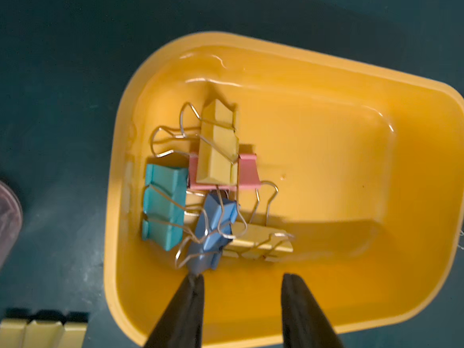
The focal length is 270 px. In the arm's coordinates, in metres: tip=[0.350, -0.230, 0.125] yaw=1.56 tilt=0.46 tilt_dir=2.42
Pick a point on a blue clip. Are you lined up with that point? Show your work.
Blue clip: pixel (167, 178)
Where the gripper would land: (199, 196)
Error right in the image ≈ -0.022 m
Error up in the image ≈ 0.016 m
Image right, in the arm's axes = (cos(yaw), sin(yaw)) = (cos(1.56), sin(1.56)) = (0.011, 1.000)
Image up, in the arm's axes = (-sin(yaw), cos(yaw)) = (-1.000, 0.011)
Move = error right × image right + error up × image up = -0.022 × (0.011, 1.000) + 0.016 × (-1.000, 0.011) = (-0.016, -0.022) m
Goal = tip + move = (0.350, -0.230) + (-0.016, -0.022) = (0.334, -0.252) m
Distance to move = √((-0.016)² + (-0.022)²) = 0.027 m
Lined up (within 0.02 m)? 0.027 ≥ 0.02, so no
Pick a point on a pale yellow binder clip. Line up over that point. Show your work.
Pale yellow binder clip: pixel (37, 346)
Where the gripper would land: (199, 196)
Error right in the image ≈ -0.107 m
Error up in the image ≈ -0.084 m
Image right, in the arm's axes = (cos(yaw), sin(yaw)) = (cos(1.56), sin(1.56)) = (0.011, 1.000)
Image up, in the arm's axes = (-sin(yaw), cos(yaw)) = (-1.000, 0.011)
Move = error right × image right + error up × image up = -0.107 × (0.011, 1.000) + (-0.084) × (-1.000, 0.011) = (0.083, -0.108) m
Goal = tip + move = (0.350, -0.230) + (0.083, -0.108) = (0.433, -0.338) m
Distance to move = √(0.083² + (-0.108)²) = 0.136 m
Already lined up (within 0.02 m)? 0.136 ≥ 0.02, so no
